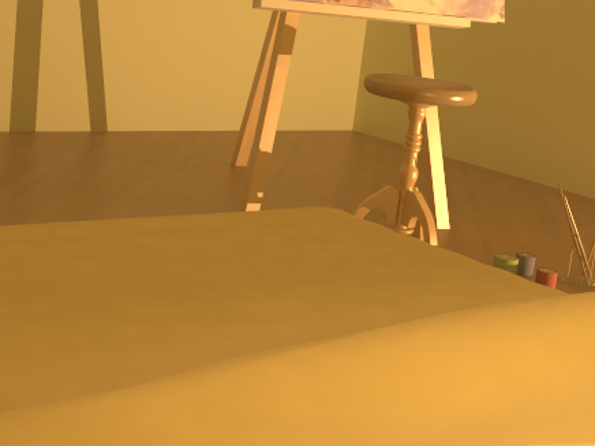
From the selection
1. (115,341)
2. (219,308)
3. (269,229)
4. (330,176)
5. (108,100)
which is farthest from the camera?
(108,100)

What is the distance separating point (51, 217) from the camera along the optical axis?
147 inches

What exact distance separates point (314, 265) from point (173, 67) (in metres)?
3.78

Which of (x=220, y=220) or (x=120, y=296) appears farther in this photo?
(x=220, y=220)

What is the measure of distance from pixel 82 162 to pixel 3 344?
330cm

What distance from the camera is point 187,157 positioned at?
5.02 meters

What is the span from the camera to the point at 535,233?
4.41 m

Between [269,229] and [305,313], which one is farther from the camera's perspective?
[269,229]

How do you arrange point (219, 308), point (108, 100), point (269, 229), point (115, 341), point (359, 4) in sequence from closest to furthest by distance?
point (115, 341) → point (219, 308) → point (269, 229) → point (359, 4) → point (108, 100)

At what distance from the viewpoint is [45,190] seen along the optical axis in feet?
13.4

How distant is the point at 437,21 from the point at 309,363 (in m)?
3.01

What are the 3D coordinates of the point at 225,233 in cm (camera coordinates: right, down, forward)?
(-12, 2, 203)

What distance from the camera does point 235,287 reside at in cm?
174

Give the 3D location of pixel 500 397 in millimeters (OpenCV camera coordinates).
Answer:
(230, 197, 1407)

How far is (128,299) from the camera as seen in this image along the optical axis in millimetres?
1615

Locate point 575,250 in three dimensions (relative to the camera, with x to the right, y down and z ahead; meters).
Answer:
(0.84, 0.08, 3.71)

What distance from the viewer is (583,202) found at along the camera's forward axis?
16.9 feet

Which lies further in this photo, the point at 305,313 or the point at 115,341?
the point at 305,313

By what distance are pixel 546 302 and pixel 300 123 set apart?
4.59 meters

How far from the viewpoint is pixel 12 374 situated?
1.30m

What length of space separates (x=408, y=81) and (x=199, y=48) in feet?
6.58

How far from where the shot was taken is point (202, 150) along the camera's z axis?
5.22 meters

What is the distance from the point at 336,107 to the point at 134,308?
4.77m
